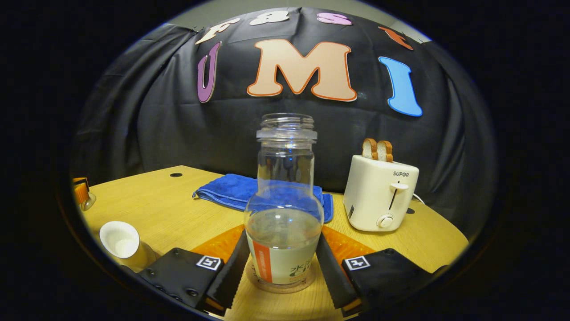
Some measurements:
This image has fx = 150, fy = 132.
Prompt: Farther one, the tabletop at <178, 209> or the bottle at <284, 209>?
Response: It would be the tabletop.

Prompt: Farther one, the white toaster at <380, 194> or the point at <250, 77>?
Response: It would be the point at <250, 77>.

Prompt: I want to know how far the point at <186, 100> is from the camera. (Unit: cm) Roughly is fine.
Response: Estimated at 52 cm.

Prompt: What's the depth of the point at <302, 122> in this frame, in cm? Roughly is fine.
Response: Looks like 9 cm.

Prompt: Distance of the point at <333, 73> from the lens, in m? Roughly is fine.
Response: Looks like 0.36 m.

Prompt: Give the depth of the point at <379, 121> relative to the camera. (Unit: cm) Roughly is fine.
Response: About 36 cm.

